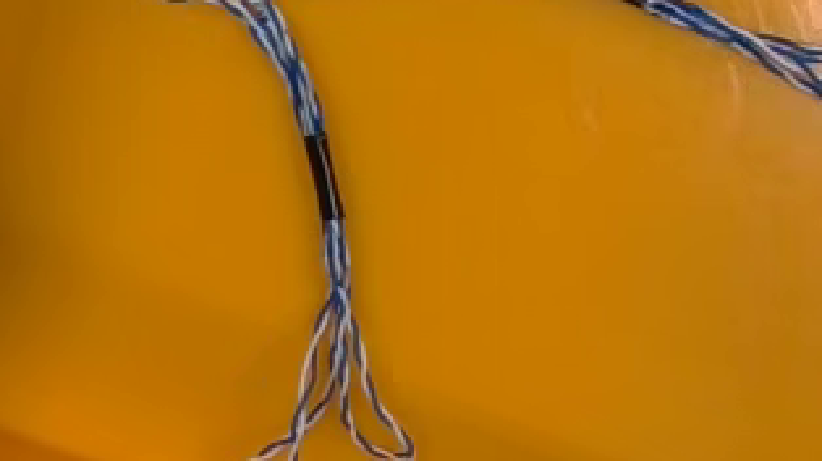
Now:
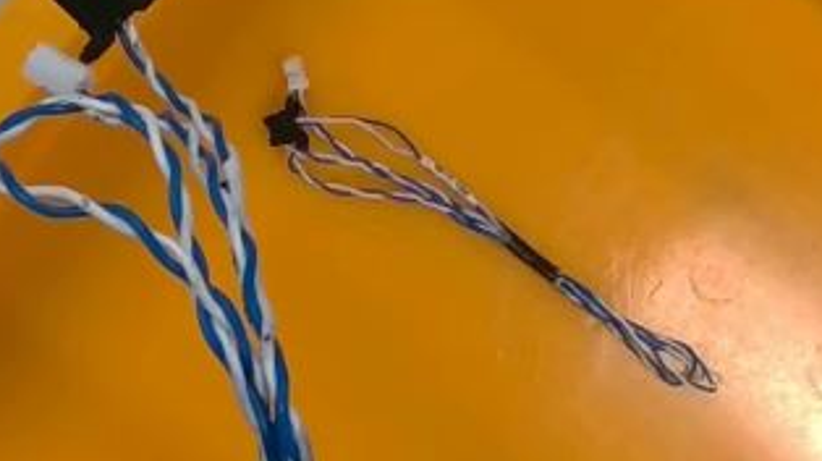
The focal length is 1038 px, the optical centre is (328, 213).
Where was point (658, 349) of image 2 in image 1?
[810, 63]
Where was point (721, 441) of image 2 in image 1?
out of view
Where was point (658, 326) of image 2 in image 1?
[805, 30]
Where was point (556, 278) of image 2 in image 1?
[645, 1]
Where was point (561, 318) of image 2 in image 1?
[665, 50]
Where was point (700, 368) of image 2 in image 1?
out of view
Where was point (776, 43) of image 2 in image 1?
out of view
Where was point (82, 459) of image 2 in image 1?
[107, 356]
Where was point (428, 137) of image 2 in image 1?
out of view
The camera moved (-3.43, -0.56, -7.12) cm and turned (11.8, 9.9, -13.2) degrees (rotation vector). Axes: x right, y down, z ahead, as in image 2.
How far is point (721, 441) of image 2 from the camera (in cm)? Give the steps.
Match in image 1: out of view, so can't triangulate
Estimated depth ≈ 31.1 cm
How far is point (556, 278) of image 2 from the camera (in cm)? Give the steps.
Match in image 1: (645, 1)
Lens distortion: small
Without the rotation = (645, 1) rotated by (-11.8, -9.9, 13.2) degrees = (469, 274)
Shift in x = 469 - 556 = -87 px
Pixels from centre = 469 - 328 = 141 px
Depth = (focal length * move right - pixels from centre * move ahead) / shift = (1038 * (-3.43) - 141 * (-7.12)) / (-87) = (-3560.34 - (-1003.92)) / (-87) = -2556.42 / (-87) = 29.4 cm
